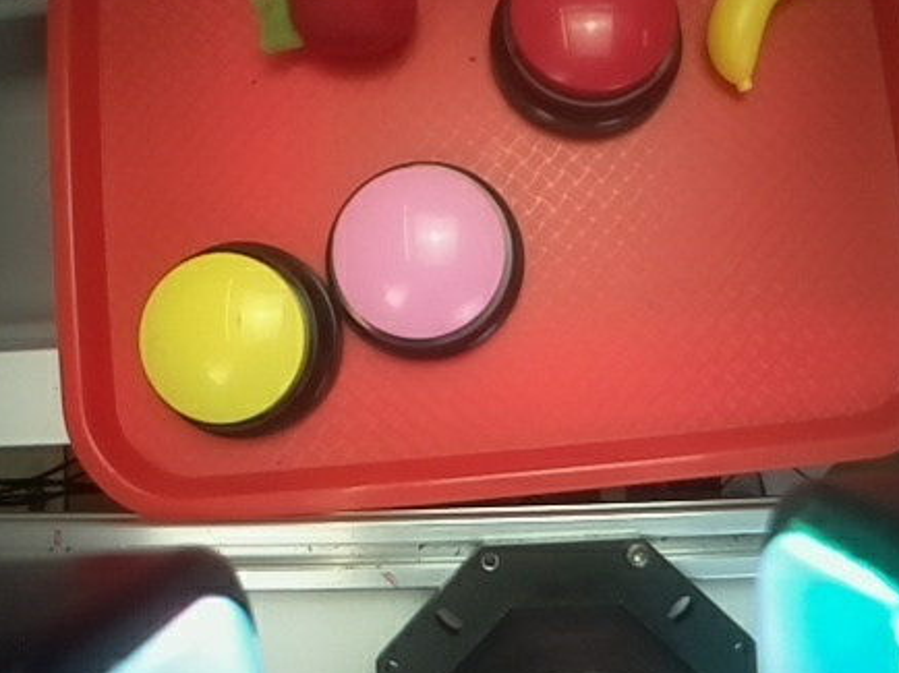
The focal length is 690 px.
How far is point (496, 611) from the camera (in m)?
0.271
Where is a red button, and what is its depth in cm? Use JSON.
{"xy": [593, 11], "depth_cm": 28.1}
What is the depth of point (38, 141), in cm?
31.9
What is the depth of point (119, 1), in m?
0.312
